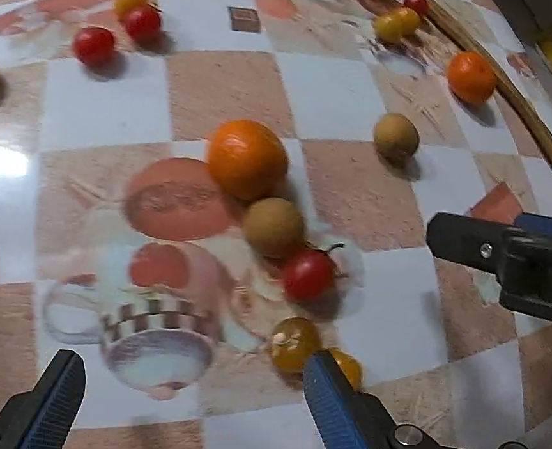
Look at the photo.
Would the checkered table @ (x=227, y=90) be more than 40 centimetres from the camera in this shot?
No
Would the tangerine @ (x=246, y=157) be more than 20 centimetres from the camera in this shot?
No
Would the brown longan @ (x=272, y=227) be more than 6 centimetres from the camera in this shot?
Yes
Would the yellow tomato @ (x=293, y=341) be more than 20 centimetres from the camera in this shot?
No
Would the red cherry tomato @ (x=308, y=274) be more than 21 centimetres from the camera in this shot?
No
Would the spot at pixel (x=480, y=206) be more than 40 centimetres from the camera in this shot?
No
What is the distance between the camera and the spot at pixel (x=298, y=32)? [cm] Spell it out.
Twenty-four centimetres
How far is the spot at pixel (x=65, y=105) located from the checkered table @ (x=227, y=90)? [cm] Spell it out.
Nine centimetres
